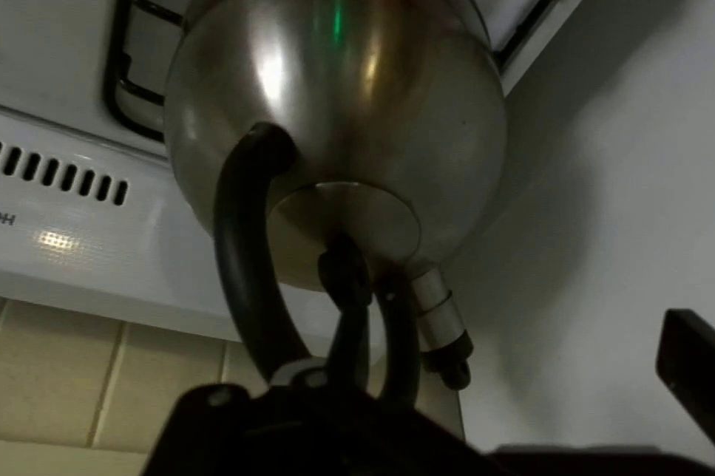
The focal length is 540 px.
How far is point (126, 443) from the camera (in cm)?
39.5
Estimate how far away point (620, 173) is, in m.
0.400
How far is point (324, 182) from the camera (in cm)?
24.2
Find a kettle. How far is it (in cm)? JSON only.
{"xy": [341, 86], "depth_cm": 23.1}
